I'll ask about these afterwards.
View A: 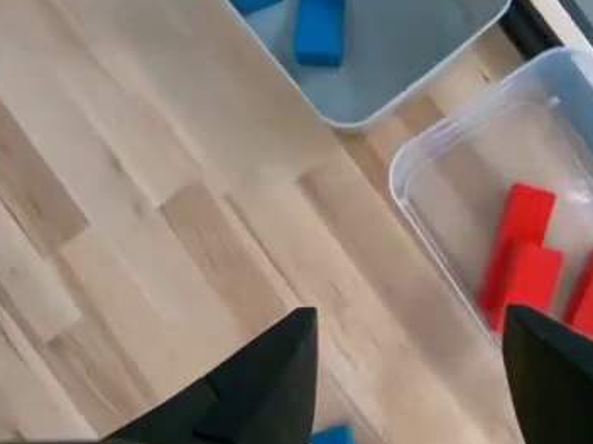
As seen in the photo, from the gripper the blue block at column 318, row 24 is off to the left.
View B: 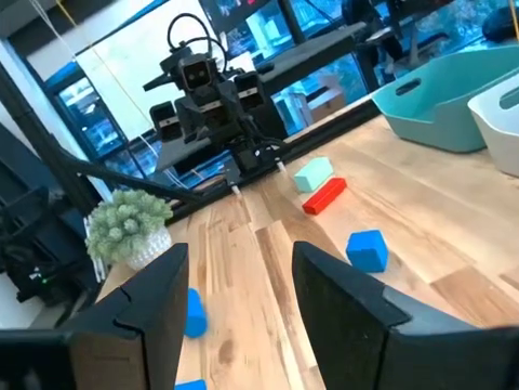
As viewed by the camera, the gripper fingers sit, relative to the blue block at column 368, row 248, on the left.
